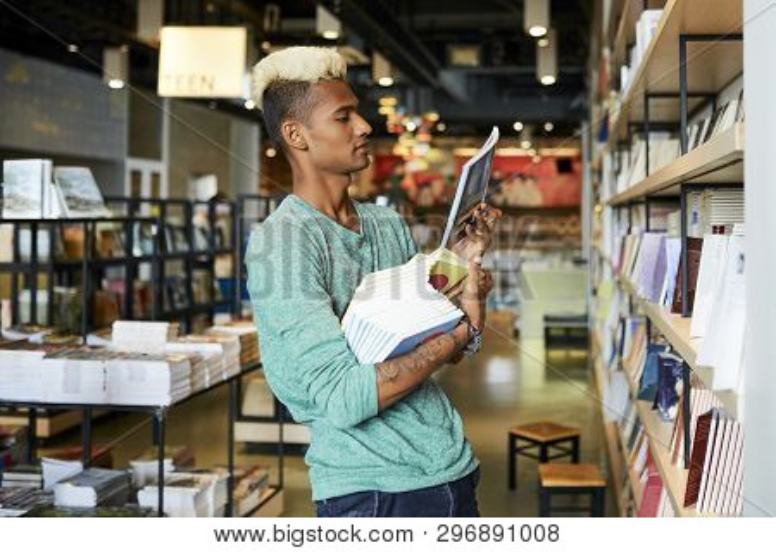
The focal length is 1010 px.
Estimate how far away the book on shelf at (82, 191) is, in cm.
428.1
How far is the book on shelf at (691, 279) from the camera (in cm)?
262.4
